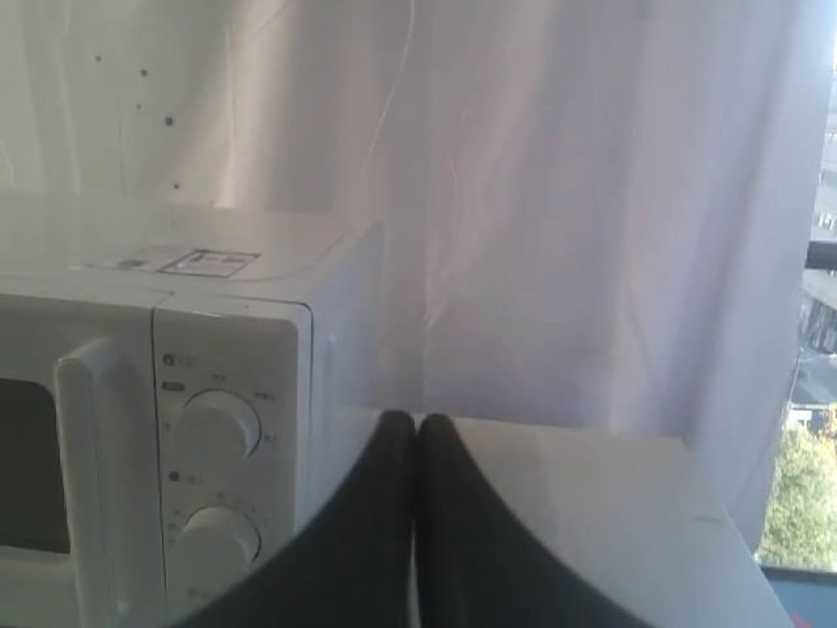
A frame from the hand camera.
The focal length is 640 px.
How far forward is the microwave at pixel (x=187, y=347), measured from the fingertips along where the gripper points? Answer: 8.5 inches.
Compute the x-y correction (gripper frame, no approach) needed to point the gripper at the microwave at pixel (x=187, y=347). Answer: Left 4.8 inches, down 3.2 inches.
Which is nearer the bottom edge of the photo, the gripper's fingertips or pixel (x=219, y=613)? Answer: Pixel (x=219, y=613).
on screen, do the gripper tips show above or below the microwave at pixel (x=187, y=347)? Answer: Below.
